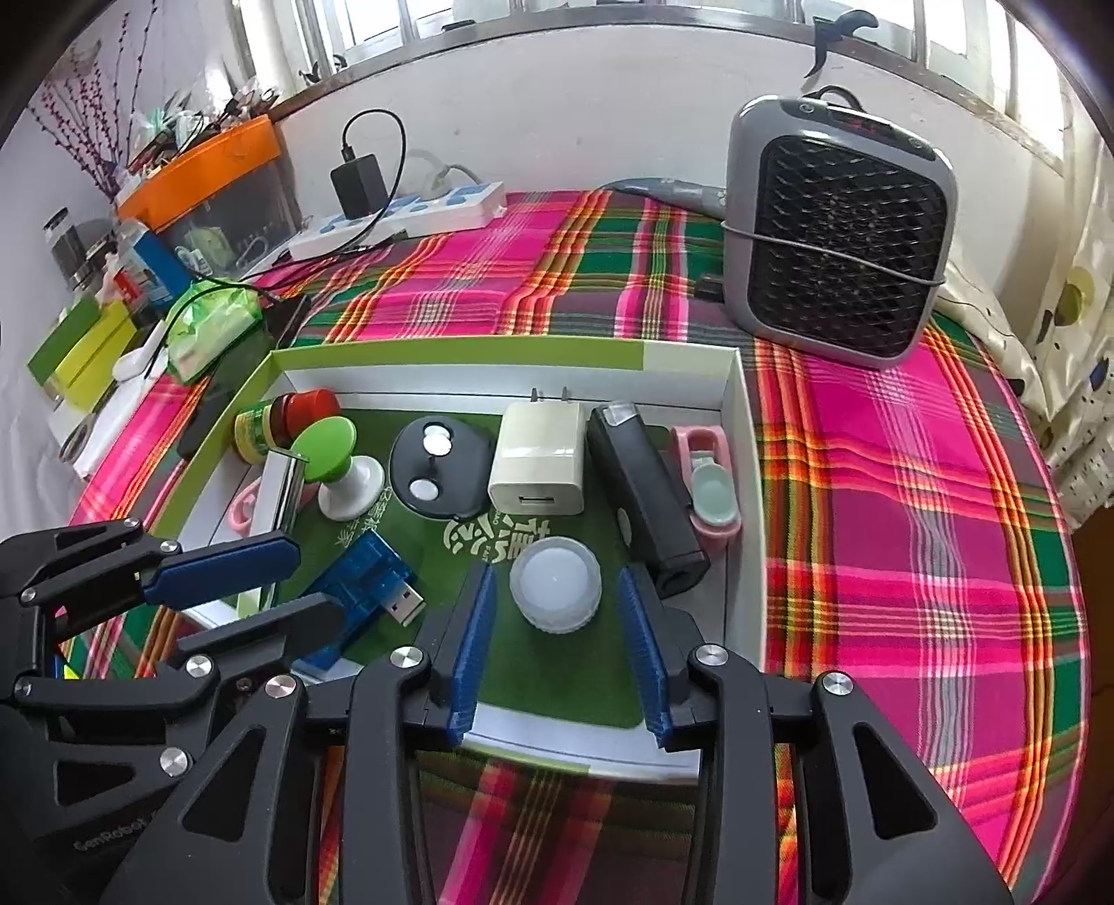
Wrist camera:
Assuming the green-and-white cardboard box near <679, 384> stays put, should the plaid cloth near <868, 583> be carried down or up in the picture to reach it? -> up
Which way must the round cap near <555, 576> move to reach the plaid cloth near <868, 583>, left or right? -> right
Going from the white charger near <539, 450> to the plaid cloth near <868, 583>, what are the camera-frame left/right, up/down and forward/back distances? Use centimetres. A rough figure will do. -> 12 cm right, 5 cm down and 3 cm back
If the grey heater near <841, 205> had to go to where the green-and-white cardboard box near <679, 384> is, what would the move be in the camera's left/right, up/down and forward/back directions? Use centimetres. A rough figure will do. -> 7 cm left, 8 cm down and 4 cm forward
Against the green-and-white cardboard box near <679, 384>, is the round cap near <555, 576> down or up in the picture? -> down
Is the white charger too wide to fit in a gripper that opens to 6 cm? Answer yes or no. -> no
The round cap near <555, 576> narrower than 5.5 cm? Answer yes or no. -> yes
